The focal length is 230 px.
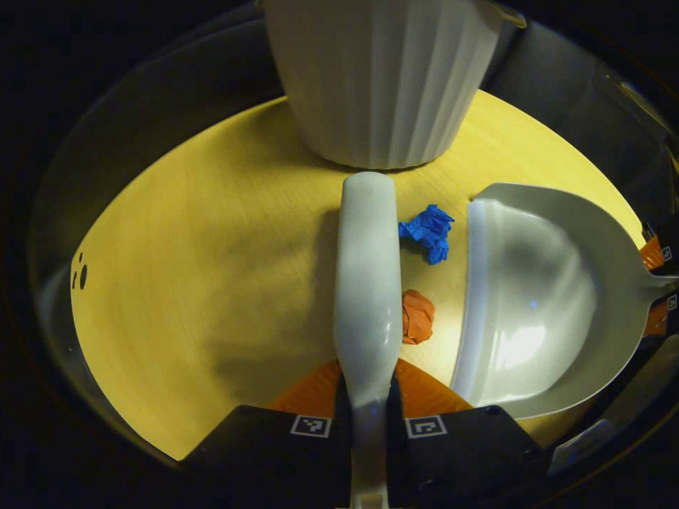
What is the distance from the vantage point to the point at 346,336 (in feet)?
0.344

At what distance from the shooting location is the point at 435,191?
0.201 m

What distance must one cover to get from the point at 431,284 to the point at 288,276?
0.119 m

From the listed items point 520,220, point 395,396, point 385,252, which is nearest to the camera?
point 395,396

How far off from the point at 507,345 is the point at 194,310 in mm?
294

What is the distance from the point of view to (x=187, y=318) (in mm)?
184

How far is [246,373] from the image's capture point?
0.533ft

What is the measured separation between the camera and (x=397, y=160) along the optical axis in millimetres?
191

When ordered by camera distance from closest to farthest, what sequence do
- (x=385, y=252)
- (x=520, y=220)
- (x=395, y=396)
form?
(x=395, y=396)
(x=385, y=252)
(x=520, y=220)

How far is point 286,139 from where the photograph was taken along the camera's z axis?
253mm

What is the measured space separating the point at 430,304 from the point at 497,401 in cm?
13.1

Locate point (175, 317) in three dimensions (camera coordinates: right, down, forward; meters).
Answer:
(-0.176, 0.072, 0.185)

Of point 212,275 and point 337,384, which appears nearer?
point 337,384

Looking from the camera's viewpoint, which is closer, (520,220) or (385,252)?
(385,252)

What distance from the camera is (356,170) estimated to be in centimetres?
22.1

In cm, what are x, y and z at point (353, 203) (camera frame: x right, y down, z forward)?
(0.8, -3.6, 13.7)

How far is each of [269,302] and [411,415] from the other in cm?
14.5

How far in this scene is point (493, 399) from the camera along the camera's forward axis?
0.409 ft

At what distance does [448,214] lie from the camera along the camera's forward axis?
191 millimetres

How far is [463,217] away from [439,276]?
7.1 centimetres

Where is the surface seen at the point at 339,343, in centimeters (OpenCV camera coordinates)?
(-0.1, 5.1, 10.7)

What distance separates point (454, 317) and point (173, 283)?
0.278 m
